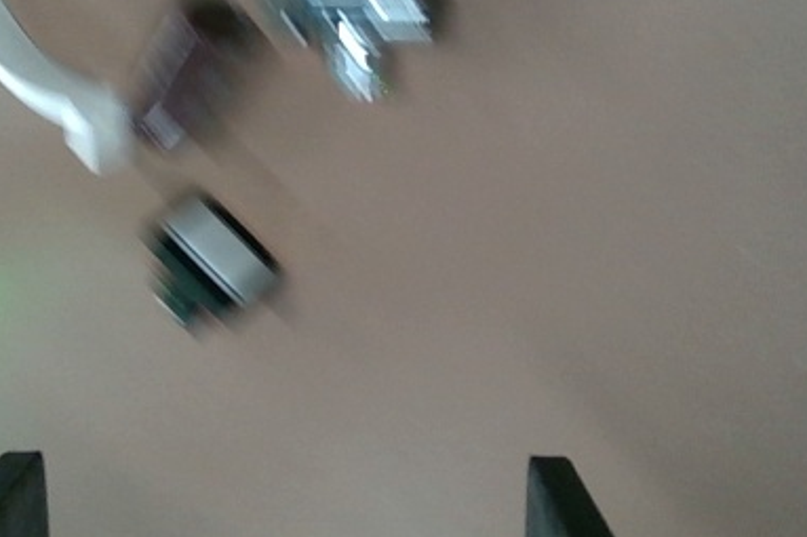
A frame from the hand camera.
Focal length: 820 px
The brown block seen at (173,68) sits toward which compass direction, west or east, if this photo was taken with the camera level and looking north?

west

If this image were split down the middle into two tiles, which tile would hold the small black switch seen at (209,260), right or left?

left

Suppose a robot drags the brown block seen at (173,68) a little to the right. Relative to the image, is that away from the centre or toward the centre?

toward the centre

Scanning the photo from top to bottom, which of the small black switch seen at (209,260) or the brown block seen at (173,68) would you reach last?

the small black switch

If the small black switch seen at (209,260) must end up exactly halfway across the photo, which way does it travel, right or left?

right

